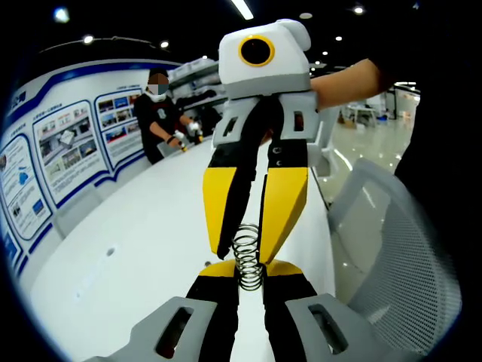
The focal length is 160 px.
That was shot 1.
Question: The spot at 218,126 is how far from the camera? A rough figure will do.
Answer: 12 centimetres

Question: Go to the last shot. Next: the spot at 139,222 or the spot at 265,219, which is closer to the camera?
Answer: The spot at 265,219

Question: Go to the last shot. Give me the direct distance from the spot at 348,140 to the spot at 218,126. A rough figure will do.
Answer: 396 centimetres

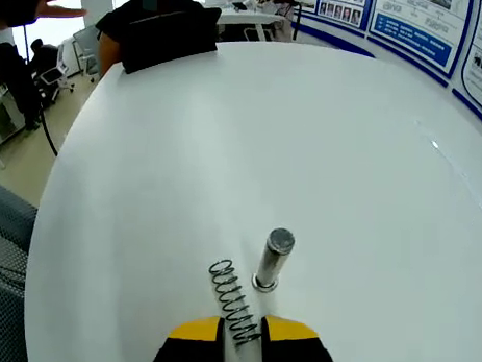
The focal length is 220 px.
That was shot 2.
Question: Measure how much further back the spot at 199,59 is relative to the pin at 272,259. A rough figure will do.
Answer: 34 centimetres

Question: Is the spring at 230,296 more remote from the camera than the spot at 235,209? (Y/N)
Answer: N

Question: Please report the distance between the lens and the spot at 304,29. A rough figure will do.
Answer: 303 centimetres

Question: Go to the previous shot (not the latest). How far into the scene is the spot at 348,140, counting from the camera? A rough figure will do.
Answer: 307 centimetres

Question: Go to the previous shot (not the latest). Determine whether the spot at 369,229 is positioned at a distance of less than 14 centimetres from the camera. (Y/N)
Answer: N

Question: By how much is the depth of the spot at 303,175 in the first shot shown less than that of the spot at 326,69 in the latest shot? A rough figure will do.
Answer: 35 centimetres

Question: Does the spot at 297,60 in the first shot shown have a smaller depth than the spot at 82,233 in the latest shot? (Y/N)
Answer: Y

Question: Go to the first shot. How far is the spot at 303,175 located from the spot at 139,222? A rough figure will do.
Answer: 58 centimetres

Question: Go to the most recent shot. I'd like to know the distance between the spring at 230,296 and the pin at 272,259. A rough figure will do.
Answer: 5 centimetres

